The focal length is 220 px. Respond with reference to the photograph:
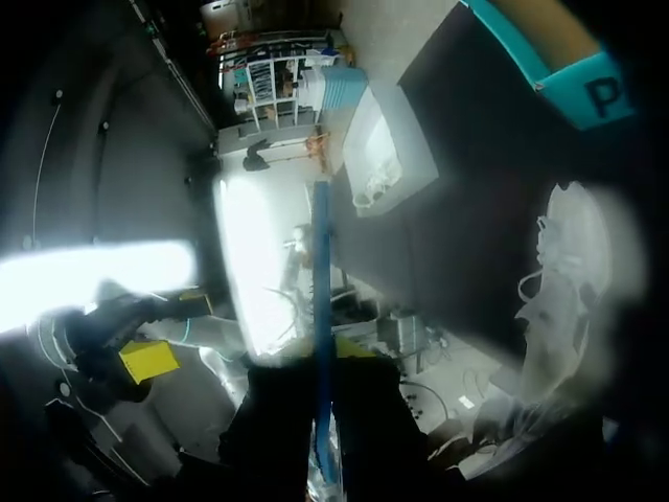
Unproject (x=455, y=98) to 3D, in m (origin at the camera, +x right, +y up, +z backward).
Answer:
(0.252, 0.304, -0.299)

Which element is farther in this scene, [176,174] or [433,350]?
[176,174]

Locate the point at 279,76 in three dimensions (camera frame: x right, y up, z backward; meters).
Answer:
(-0.810, 2.992, -2.792)

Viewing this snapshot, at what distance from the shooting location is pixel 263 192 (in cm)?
462.9

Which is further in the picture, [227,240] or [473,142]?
[227,240]

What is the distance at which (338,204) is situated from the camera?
1.486 metres

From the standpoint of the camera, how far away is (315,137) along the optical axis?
186.07 inches

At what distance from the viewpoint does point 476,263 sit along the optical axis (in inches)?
14.91

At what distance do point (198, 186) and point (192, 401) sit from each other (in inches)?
169.72

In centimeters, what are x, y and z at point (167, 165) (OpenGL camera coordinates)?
(-280.4, 154.0, -290.4)

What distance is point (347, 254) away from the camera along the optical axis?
1514 mm

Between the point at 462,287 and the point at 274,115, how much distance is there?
474.2 centimetres

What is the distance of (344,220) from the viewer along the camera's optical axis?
1.399 metres

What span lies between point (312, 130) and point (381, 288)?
16.184 ft

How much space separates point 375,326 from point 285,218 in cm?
320.2

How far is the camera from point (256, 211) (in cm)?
460.7

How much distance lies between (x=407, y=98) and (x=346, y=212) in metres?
0.894

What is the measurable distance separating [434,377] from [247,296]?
400.4 centimetres

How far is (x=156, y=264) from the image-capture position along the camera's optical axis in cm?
248.0

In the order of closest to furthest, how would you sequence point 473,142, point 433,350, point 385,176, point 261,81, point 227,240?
point 473,142 < point 385,176 < point 433,350 < point 261,81 < point 227,240

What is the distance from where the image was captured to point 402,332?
190.2 centimetres

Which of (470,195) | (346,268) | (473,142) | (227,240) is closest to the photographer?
(473,142)

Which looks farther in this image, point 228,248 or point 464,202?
point 228,248
